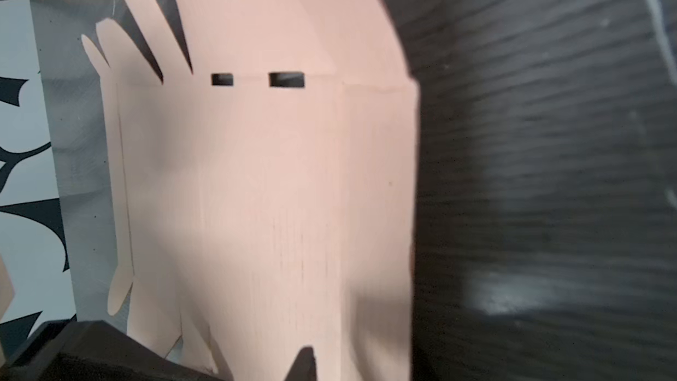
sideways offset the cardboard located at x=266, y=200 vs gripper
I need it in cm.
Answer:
Left by 3.0 cm
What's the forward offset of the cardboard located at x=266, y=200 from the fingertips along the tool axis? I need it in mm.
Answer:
42 mm
